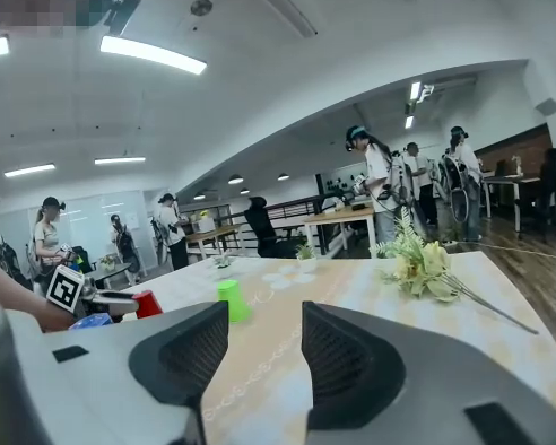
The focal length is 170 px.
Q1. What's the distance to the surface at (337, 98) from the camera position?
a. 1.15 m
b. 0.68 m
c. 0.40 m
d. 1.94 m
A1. d. 1.94 m

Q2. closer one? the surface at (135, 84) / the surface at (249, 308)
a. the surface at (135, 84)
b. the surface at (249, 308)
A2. b. the surface at (249, 308)

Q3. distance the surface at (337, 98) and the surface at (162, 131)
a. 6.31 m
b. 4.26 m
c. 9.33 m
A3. b. 4.26 m

